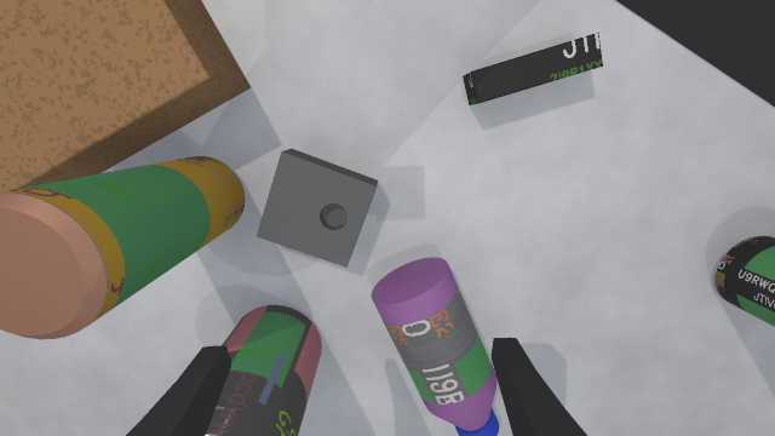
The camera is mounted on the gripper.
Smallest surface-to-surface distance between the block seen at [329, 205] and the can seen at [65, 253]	0.7 inches
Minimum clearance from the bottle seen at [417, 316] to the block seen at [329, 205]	0.9 inches
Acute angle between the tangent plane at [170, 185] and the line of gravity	0°
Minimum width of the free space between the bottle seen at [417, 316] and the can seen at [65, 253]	3.9 inches
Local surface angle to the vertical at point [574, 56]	90°
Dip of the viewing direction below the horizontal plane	75°
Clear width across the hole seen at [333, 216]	0.7 inches
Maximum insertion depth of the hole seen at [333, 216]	0.3 inches
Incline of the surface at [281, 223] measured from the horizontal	0°
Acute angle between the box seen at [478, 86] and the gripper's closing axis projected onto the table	15°
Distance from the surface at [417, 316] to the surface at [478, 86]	5.3 inches
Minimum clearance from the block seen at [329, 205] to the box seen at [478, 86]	3.0 inches
